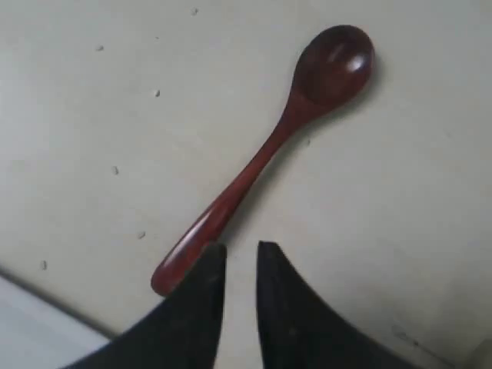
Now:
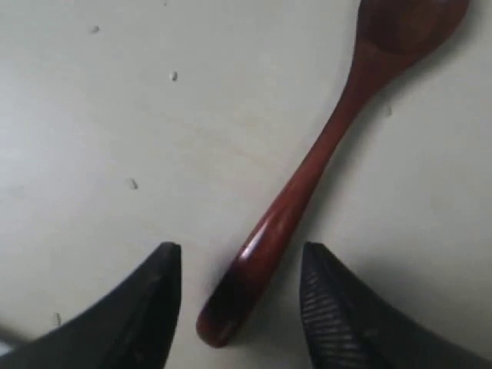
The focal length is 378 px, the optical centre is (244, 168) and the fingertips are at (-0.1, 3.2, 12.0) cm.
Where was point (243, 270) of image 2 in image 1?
[189, 243]
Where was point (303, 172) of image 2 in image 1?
[243, 176]
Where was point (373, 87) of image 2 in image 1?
[298, 124]
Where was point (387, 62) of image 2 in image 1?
[309, 108]
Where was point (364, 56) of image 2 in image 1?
[294, 102]
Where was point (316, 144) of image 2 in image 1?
[254, 157]
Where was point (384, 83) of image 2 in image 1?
[306, 123]
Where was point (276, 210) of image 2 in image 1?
[219, 202]
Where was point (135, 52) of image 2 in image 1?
[129, 70]
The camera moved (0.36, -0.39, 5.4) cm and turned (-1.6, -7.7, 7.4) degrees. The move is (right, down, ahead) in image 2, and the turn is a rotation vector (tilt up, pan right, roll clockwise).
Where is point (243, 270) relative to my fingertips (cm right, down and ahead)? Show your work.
Same point in image 1: (189, 243)
Lens distortion: small
Corrected for the turn = (189, 243) rotated by (1.6, 7.7, -7.4) degrees = (249, 235)
Shift in y = 235 − 270 = -35 px
Pixels from centre = 235 − 168 = 67 px
Depth = (focal length × move down − pixels from centre × move ahead) / shift = (378 × (-0.39) − 67 × 5.4) / (-35) = (-147.42 − 361.8) / (-35) = -509.22 / (-35) = 14.5 cm
Right of the camera = (x − centre x) × depth / focal length = (243 − 244) × 14.5 / 378 = 0.0 cm
Down from the camera = (y − centre y) × depth / focal length = (270 − 168) × 14.5 / 378 = 3.9 cm
Offset = (right, down, depth) − fingertips = (0.0, 3.9, 14.5) − (-0.1, 3.2, 12.0) = (0.1, 0.7, 2.5) cm
Would closing now pinch that exact spot? no
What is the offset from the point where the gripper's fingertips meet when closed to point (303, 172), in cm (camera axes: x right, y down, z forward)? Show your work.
Same point in image 1: (243, 176)
Lens distortion: small, but the shift is too small to rely on once the turn is undone
Depth by eye ≈ 14.2 cm
Right of the camera = (x − centre x) × depth / focal length = (303 − 244) × 14.2 / 378 = 2.2 cm
Down from the camera = (y − centre y) × depth / focal length = (172 − 168) × 14.2 / 378 = 0.2 cm
Offset = (right, down, depth) − fingertips = (2.2, 0.2, 14.2) − (-0.1, 3.2, 12.0) = (2.3, -3.0, 2.2) cm
Would closing now pinch that exact spot? no
